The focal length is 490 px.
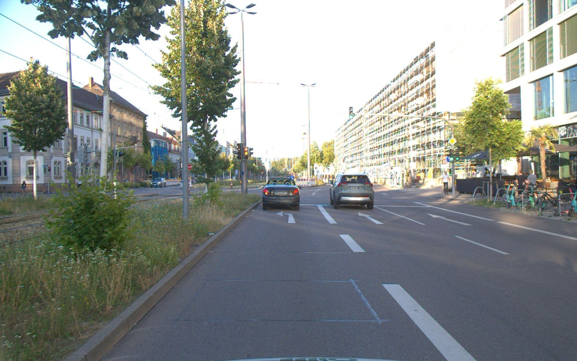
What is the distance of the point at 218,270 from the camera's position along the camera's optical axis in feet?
25.9

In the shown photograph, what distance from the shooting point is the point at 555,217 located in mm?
18562

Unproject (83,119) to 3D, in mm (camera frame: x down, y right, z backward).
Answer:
(-8482, -32415, -74965)

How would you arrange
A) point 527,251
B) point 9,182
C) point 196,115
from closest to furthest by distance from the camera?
point 527,251 < point 196,115 < point 9,182

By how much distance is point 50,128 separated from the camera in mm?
27105

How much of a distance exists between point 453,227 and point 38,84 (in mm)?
22871

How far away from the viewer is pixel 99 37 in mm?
7273

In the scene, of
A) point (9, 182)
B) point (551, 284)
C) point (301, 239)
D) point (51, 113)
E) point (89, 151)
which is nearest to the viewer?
point (551, 284)

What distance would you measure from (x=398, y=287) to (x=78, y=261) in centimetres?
444

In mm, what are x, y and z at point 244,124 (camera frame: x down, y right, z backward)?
(-3435, -3378, -33317)

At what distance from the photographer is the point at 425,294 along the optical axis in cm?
643

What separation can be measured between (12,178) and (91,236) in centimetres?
6361

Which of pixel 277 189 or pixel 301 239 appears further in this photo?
pixel 277 189

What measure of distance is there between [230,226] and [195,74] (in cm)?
580

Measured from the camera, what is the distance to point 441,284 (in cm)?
702

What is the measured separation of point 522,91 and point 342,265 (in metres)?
37.1

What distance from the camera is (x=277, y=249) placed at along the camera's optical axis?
1026 centimetres

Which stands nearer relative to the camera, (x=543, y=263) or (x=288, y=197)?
(x=543, y=263)

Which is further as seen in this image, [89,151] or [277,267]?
[89,151]

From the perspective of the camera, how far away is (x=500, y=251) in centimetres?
1025

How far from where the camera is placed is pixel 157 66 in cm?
1746

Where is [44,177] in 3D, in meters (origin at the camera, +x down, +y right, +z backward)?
(-0.01, -32.34, -62.95)

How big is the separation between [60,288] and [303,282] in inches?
126
